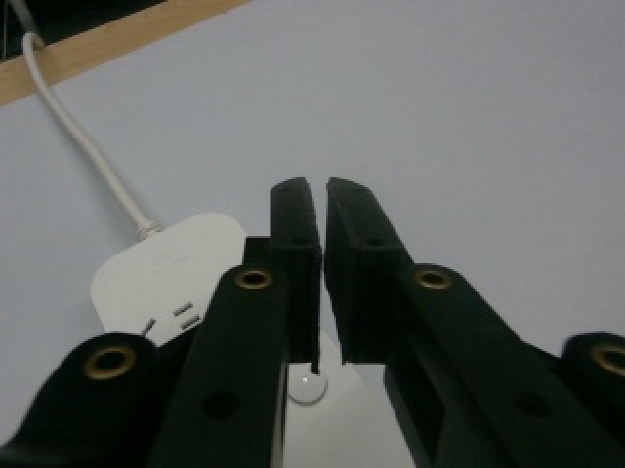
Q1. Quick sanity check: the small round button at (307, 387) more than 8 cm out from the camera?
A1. yes

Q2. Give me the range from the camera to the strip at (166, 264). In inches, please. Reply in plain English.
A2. The distance between the lens and the strip at (166, 264) is 6.7 in.

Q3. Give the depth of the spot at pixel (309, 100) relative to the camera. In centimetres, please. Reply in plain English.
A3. The spot at pixel (309, 100) has a depth from the camera of 29.6 cm.

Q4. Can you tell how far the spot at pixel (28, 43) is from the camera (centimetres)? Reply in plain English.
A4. Measured from the camera, the spot at pixel (28, 43) is 32.6 cm away.

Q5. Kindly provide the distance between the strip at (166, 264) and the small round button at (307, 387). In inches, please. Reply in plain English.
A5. The strip at (166, 264) and the small round button at (307, 387) are 3.0 in apart.

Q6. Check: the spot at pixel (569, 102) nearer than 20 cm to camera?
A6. no

